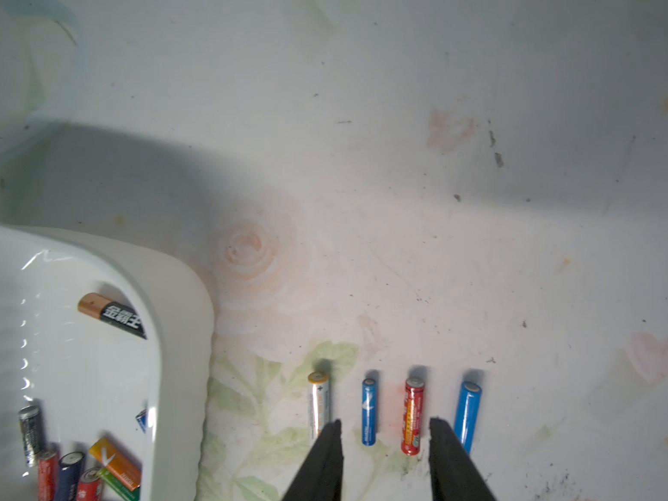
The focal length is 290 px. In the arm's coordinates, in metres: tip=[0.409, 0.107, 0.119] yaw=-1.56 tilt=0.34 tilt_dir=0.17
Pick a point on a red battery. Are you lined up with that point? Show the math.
Red battery: pixel (413, 400)
Spot straight below the gripper: (386, 322)
Gap right in the image ≈ 0.018 m
Gap up in the image ≈ -0.048 m
Image right, in the arm's axes = (cos(yaw), sin(yaw)) = (cos(-1.56), sin(-1.56)) = (0.011, -1.000)
Image up, in the arm's axes = (-sin(yaw), cos(yaw)) = (1.000, 0.011)
Move = gap right × image right + gap up × image up = 0.018 × (0.011, -1.000) + (-0.048) × (1.000, 0.011) = (-0.048, -0.019) m
Goal = tip + move = (0.409, 0.107) + (-0.048, -0.019) = (0.361, 0.088) m
Distance to move = √((-0.048)² + (-0.019)²) = 0.052 m
Lined up (within 0.02 m)? 0.052 ≥ 0.02, so no
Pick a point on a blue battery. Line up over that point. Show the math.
Blue battery: pixel (370, 384)
Spot straight below the gripper: (386, 322)
Gap right in the image ≈ -0.011 m
Gap up in the image ≈ -0.040 m
Image right, in the arm's axes = (cos(yaw), sin(yaw)) = (cos(-1.56), sin(-1.56)) = (0.011, -1.000)
Image up, in the arm's axes = (-sin(yaw), cos(yaw)) = (1.000, 0.011)
Move = gap right × image right + gap up × image up = -0.011 × (0.011, -1.000) + (-0.040) × (1.000, 0.011) = (-0.040, 0.011) m
Goal = tip + move = (0.409, 0.107) + (-0.040, 0.011) = (0.369, 0.118) m
Distance to move = √((-0.040)² + 0.011²) = 0.041 m
Lined up before the move (within 0.02 m)? 0.041 ≥ 0.02, so no
